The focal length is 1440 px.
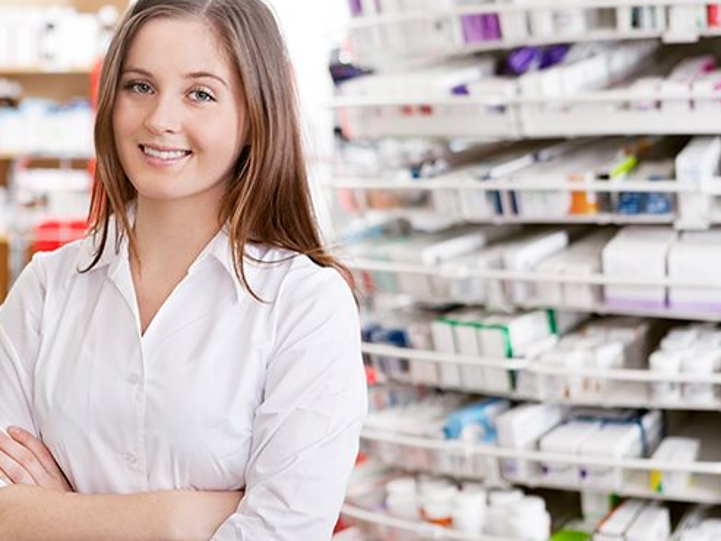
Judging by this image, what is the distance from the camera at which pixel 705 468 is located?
3036 mm

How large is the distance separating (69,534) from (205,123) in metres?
0.57

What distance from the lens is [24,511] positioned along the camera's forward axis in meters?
1.91

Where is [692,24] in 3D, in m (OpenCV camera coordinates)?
(0.70, -0.52, 3.06)

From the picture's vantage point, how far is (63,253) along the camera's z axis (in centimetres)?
209

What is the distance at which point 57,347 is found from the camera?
198 centimetres

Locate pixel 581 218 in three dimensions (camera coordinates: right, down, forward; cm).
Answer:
(48, -11, 316)

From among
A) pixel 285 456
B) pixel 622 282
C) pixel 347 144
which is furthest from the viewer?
pixel 347 144

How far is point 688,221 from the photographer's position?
10.1 feet

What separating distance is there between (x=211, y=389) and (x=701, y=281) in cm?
145

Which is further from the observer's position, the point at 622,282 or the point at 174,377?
the point at 622,282

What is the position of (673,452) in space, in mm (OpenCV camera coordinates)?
(689, 401, 3197)

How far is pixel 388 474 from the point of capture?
3.66 m

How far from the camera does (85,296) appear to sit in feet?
6.64

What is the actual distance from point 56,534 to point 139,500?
4.8 inches

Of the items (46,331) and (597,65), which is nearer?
(46,331)

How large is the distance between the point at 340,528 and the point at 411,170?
1.35 m

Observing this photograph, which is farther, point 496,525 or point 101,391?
point 496,525

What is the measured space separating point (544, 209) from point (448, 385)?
47 centimetres

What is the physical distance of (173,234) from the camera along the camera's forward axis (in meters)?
1.99

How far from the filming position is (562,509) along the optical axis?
139 inches

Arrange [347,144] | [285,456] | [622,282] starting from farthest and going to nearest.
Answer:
[347,144] → [622,282] → [285,456]

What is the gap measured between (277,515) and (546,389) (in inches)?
57.8
